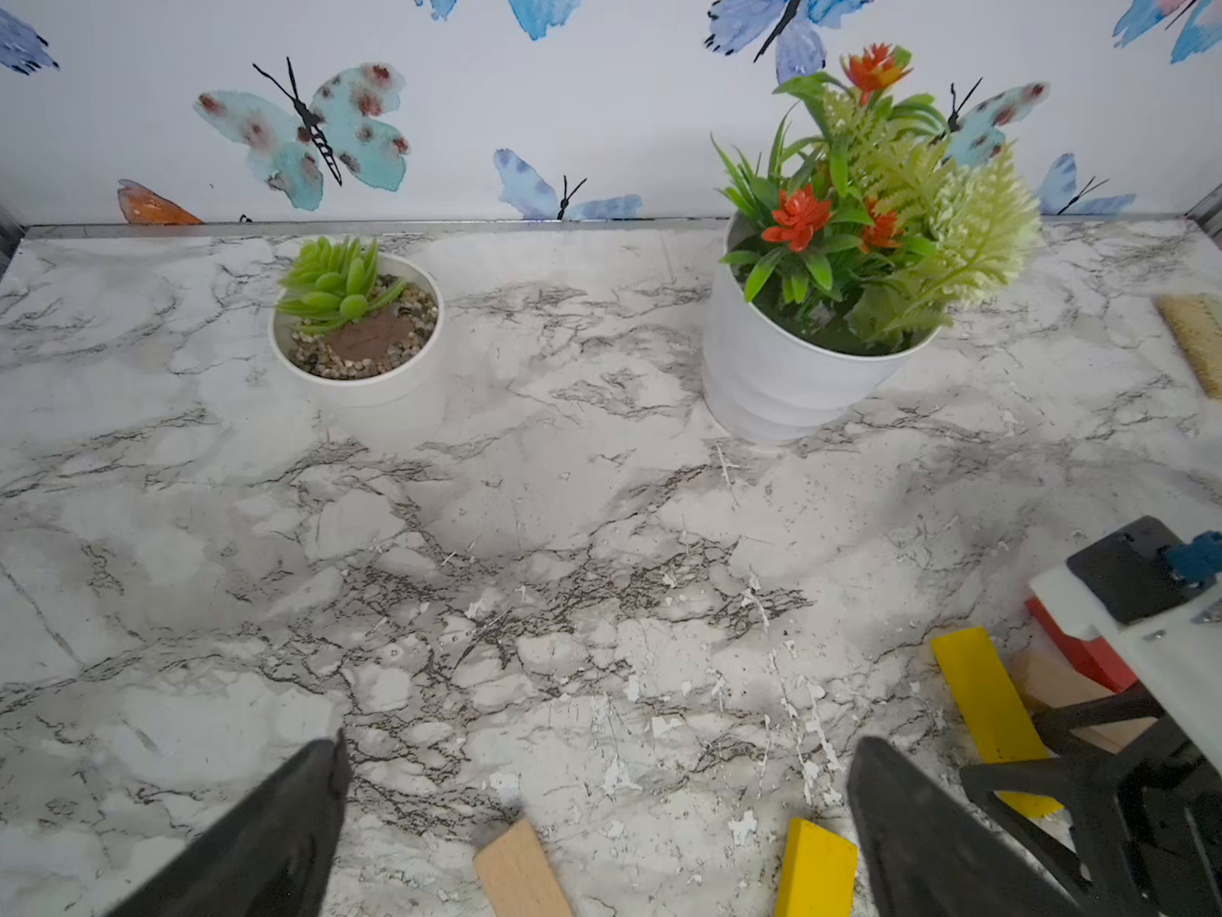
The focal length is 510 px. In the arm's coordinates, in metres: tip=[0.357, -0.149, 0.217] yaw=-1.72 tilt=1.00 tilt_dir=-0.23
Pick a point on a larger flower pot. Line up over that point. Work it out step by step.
Larger flower pot: at (780, 387)
Spot straight below the gripper: (542, 776)
Gap right in the image ≈ 0.127 m
Gap up in the image ≈ 0.183 m
Image right, in the arm's axes = (cos(yaw), sin(yaw)) = (cos(-1.72), sin(-1.72)) = (-0.149, -0.989)
Image up, in the arm's axes = (-sin(yaw), cos(yaw)) = (0.989, -0.149)
Move = gap right × image right + gap up × image up = 0.127 × (-0.149, -0.989) + 0.183 × (0.989, -0.149) = (0.162, -0.153) m
Target = tip + move = (0.357, -0.149) + (0.162, -0.153) = (0.519, -0.302) m
Distance to move = √(0.162² + (-0.153)²) = 0.223 m
Already lined up (within 0.02 m)? 0.223 ≥ 0.02, so no
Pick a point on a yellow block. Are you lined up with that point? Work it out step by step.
Yellow block: at (816, 886)
Spot straight below the gripper: (542, 776)
Gap right in the image ≈ 0.133 m
Gap up in the image ≈ -0.044 m
Image right, in the arm's axes = (cos(yaw), sin(yaw)) = (cos(-1.72), sin(-1.72)) = (-0.149, -0.989)
Image up, in the arm's axes = (-sin(yaw), cos(yaw)) = (0.989, -0.149)
Move = gap right × image right + gap up × image up = 0.133 × (-0.149, -0.989) + (-0.044) × (0.989, -0.149) = (-0.063, -0.125) m
Target = tip + move = (0.357, -0.149) + (-0.063, -0.125) = (0.294, -0.274) m
Distance to move = √((-0.063)² + (-0.125)²) = 0.140 m
Lined up (within 0.02 m)? 0.140 ≥ 0.02, so no
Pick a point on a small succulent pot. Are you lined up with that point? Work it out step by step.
Small succulent pot: at (389, 409)
Spot straight below the gripper: (542, 776)
Gap right in the image ≈ -0.097 m
Gap up in the image ≈ 0.169 m
Image right, in the arm's axes = (cos(yaw), sin(yaw)) = (cos(-1.72), sin(-1.72)) = (-0.149, -0.989)
Image up, in the arm's axes = (-sin(yaw), cos(yaw)) = (0.989, -0.149)
Move = gap right × image right + gap up × image up = -0.097 × (-0.149, -0.989) + 0.169 × (0.989, -0.149) = (0.182, 0.071) m
Target = tip + move = (0.357, -0.149) + (0.182, 0.071) = (0.539, -0.078) m
Distance to move = √(0.182² + 0.071²) = 0.195 m
Lined up (within 0.02 m)? 0.195 ≥ 0.02, so no
